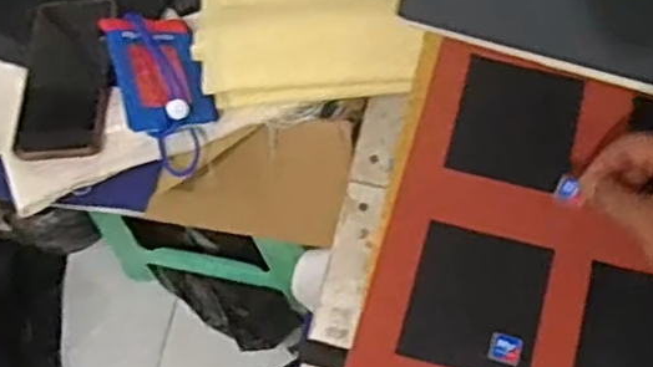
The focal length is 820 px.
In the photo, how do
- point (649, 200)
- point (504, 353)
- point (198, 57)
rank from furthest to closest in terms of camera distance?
point (198, 57) > point (504, 353) > point (649, 200)

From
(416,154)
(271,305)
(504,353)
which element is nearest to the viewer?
(504,353)

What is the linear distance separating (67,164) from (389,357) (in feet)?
1.196

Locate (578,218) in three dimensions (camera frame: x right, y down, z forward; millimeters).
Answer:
(177, 24, 557)

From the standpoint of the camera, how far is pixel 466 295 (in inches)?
21.73

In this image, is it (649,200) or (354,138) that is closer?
(649,200)

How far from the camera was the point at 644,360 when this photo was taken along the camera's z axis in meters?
0.524

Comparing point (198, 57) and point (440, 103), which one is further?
point (198, 57)

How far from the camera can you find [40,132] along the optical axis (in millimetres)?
785

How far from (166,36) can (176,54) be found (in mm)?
26

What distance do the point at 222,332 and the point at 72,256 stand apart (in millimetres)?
302

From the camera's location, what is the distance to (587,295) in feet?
1.778

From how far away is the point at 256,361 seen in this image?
1271 millimetres

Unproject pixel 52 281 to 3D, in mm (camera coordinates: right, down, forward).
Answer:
(-442, 162, 1389)

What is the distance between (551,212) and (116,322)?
94.1cm

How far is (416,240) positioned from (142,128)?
28.3cm

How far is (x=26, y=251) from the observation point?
54.42 inches

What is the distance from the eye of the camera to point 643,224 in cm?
44.5

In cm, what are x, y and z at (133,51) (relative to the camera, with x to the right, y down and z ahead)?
(-16.7, -11.6, 74.9)

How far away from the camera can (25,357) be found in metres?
1.332

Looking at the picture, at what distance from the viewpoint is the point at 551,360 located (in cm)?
52.9

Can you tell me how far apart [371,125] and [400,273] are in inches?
9.29
